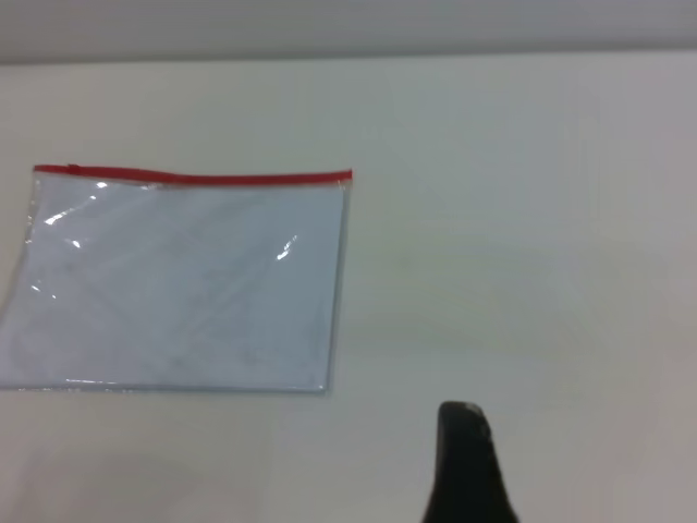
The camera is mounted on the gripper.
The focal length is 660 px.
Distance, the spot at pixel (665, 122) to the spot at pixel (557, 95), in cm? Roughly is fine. 11
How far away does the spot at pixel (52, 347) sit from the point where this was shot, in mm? 589
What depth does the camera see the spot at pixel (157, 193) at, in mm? 671
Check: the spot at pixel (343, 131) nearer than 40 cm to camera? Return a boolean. false
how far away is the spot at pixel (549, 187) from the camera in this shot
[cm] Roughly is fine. 62
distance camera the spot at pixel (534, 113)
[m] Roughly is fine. 0.67
